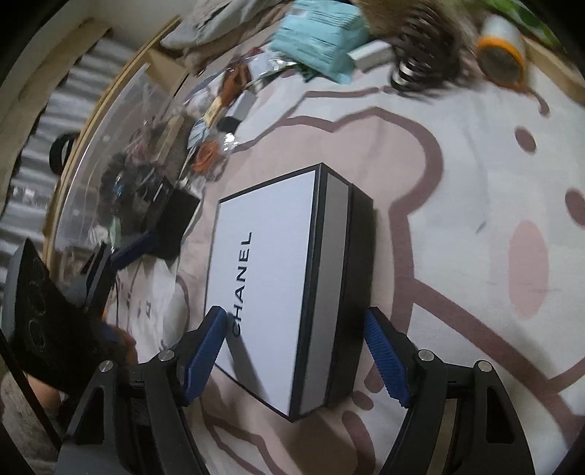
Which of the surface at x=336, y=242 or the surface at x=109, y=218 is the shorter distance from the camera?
The surface at x=336, y=242.

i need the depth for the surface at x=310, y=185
9.4cm.

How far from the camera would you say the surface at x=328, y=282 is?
9.3cm.

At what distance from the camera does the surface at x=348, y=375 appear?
10.6cm.

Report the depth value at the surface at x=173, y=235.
27.4cm.

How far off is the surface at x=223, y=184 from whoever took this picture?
25.1cm.

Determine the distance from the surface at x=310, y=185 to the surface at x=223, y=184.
18.8cm.

